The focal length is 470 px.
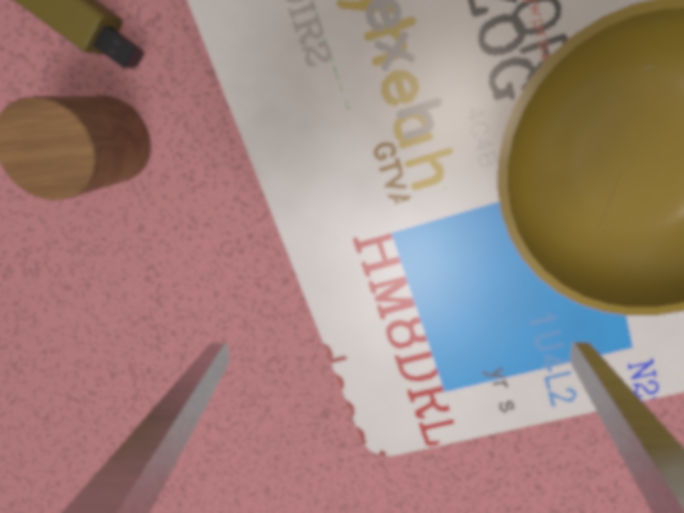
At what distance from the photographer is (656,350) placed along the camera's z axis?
0.568 feet

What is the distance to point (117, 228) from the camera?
19.3cm

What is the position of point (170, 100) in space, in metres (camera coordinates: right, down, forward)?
(-0.060, -0.056, 0.173)

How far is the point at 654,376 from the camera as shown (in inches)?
6.96

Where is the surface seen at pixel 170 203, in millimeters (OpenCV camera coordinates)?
(-64, -21, 186)

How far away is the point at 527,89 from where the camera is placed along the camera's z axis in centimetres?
12.7

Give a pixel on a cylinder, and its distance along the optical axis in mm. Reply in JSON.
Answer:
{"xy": [70, 143], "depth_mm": 150}

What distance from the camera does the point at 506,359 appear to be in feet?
0.61

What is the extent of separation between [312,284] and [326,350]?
0.096 feet

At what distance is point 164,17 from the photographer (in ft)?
0.54

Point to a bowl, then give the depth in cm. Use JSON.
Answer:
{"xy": [664, 155], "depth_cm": 14.6}

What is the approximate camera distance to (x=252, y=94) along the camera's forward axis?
0.17 m

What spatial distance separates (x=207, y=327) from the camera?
7.96 inches

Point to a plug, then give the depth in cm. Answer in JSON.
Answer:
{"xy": [61, 4], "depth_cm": 15.5}
